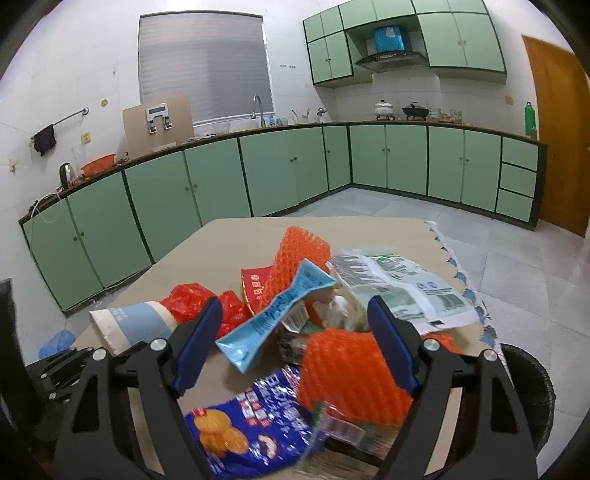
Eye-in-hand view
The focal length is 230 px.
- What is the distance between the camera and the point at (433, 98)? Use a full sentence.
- The estimated depth of the point at (433, 98) from the camera is 1722 mm.
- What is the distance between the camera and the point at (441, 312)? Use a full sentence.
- The estimated depth of the point at (441, 312) from the camera is 155 mm.
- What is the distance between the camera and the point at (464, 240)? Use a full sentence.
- The estimated depth of the point at (464, 240) from the camera is 1208 mm.
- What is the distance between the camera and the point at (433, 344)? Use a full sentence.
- The estimated depth of the point at (433, 344) from the camera is 65 mm.
